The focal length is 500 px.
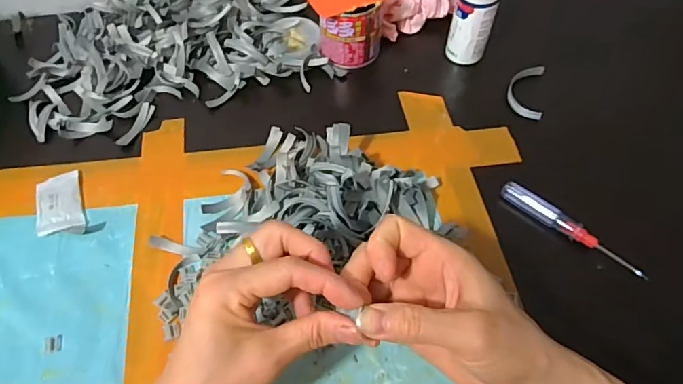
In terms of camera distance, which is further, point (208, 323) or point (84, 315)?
point (84, 315)

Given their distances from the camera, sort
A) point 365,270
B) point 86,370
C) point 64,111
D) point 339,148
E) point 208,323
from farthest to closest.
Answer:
point 64,111, point 339,148, point 86,370, point 365,270, point 208,323

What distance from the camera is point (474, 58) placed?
0.537 meters

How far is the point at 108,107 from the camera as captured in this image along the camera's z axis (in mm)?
508

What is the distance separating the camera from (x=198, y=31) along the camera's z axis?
531 millimetres

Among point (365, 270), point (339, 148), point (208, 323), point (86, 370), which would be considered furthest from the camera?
point (339, 148)

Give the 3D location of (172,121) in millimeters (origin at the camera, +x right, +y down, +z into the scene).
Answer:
(-177, -74, 506)

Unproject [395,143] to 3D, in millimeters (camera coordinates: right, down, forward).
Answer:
(50, -47, 486)

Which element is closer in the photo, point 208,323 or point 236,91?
point 208,323

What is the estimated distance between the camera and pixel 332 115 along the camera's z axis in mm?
571

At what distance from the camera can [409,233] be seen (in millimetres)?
305

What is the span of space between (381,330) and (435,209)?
182mm

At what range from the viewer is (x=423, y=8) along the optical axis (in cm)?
55.8

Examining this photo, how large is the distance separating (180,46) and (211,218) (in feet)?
0.692

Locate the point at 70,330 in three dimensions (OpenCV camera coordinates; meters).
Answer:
(-0.213, 0.108, 0.380)

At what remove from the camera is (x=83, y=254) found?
1.367ft

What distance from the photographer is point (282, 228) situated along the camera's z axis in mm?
297

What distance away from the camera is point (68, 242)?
422mm

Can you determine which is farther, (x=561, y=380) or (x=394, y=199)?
(x=394, y=199)

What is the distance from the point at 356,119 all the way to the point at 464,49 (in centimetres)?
13.7

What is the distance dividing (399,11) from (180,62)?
24.7cm

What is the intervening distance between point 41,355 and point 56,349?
0.036 ft

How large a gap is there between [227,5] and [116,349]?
37.2cm
